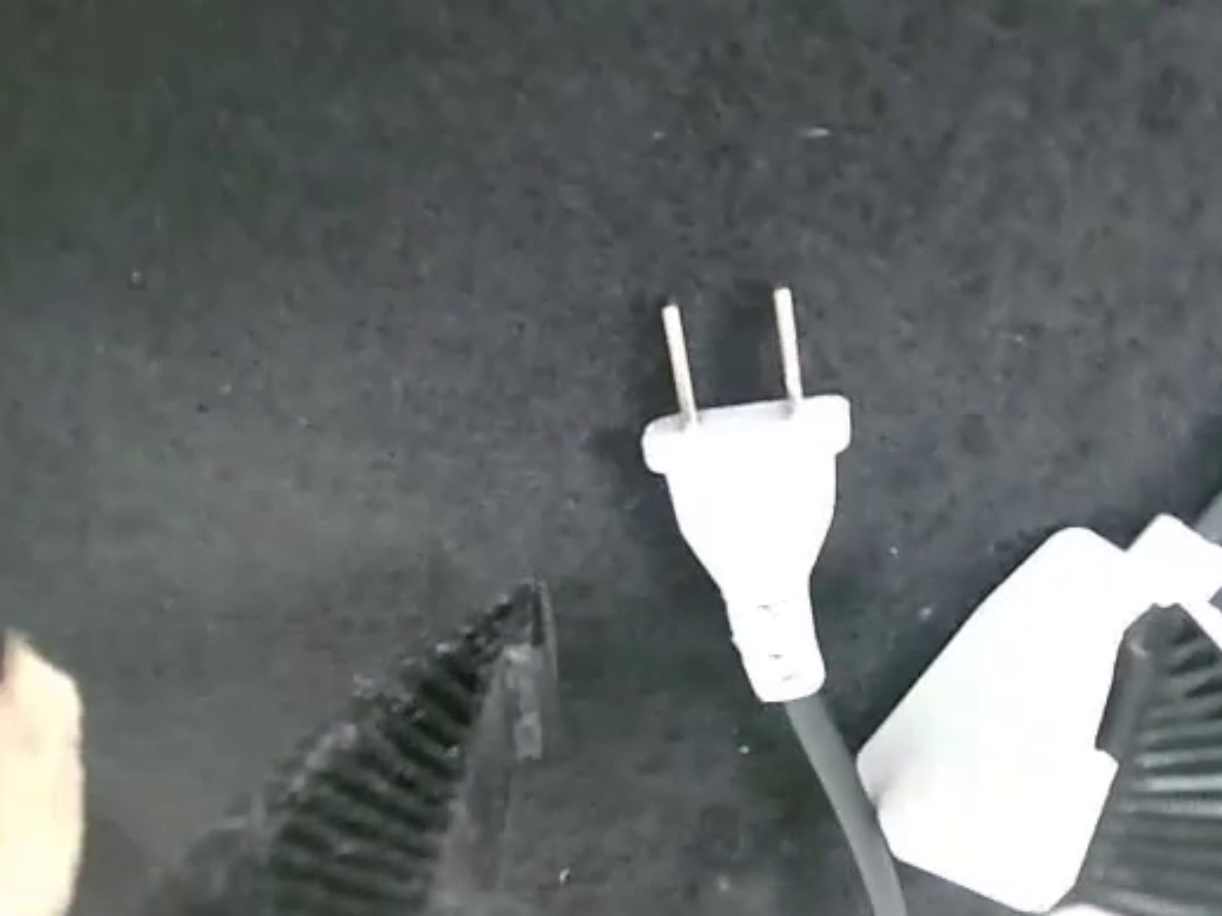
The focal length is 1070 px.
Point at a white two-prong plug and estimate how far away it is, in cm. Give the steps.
Position in the image: (752, 467)
Endpoints: (667, 483), (835, 501)
Apparent size = sqrt((835 - 667)^2 + (501 - 483)^2) = 169 px
Real size: about 2.1 cm
Distance from the camera = focal length * real size / apparent size = 1070 * 2.1 / 169 = 13.3 cm
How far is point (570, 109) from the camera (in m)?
0.119
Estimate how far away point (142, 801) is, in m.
0.154
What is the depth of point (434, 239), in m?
0.123
